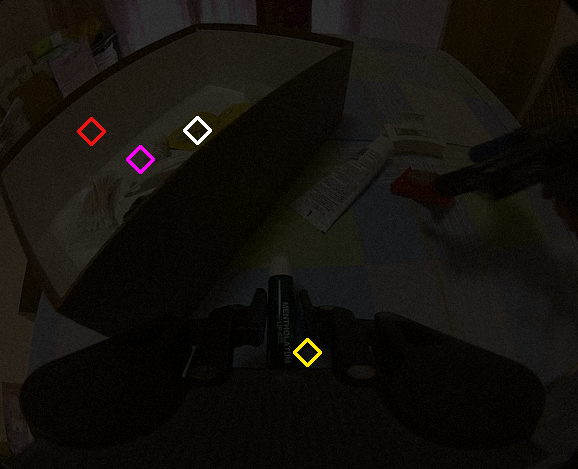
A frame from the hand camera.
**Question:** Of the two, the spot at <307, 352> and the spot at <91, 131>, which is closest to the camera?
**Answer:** the spot at <307, 352>

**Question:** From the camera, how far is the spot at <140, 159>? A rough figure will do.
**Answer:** 30 centimetres

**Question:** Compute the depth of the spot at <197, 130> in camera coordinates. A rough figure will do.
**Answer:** 31 centimetres

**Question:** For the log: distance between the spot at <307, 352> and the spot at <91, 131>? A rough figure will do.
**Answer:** 34 centimetres

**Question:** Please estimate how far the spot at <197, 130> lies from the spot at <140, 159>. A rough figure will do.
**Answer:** 8 centimetres

